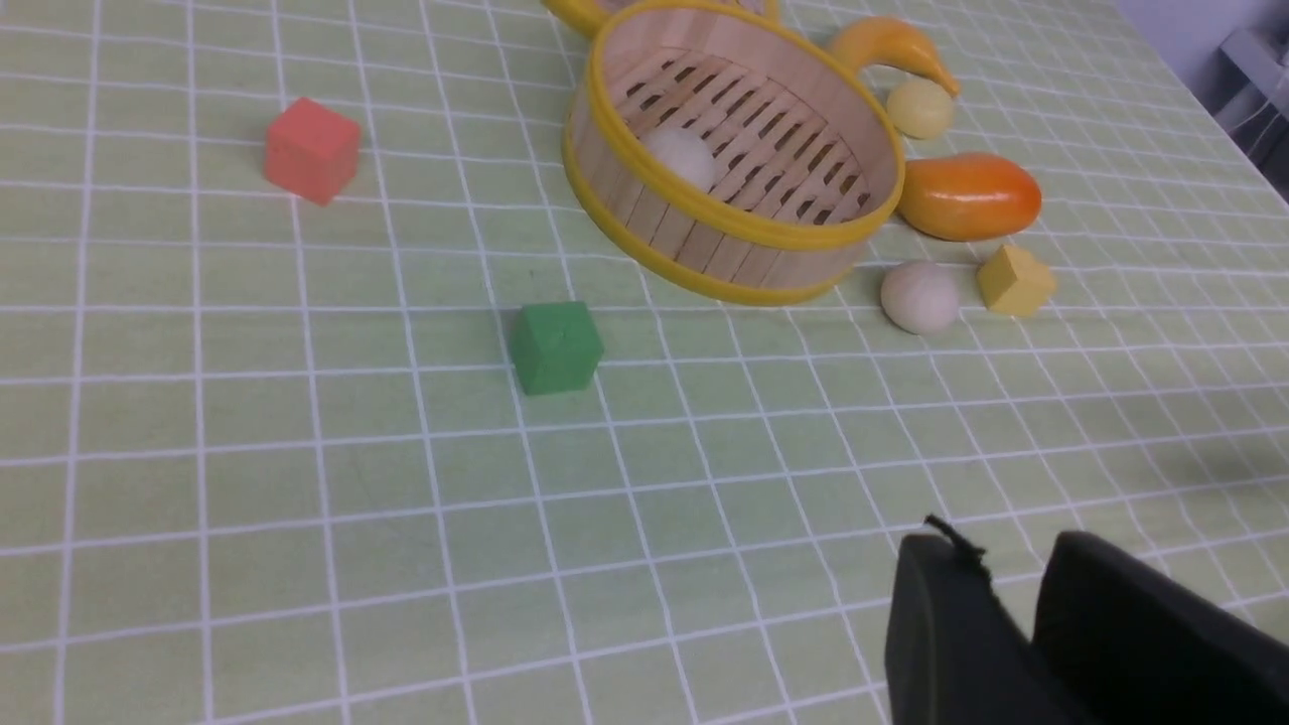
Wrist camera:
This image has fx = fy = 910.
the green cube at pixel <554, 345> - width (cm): 5.1
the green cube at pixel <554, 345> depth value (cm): 47.6
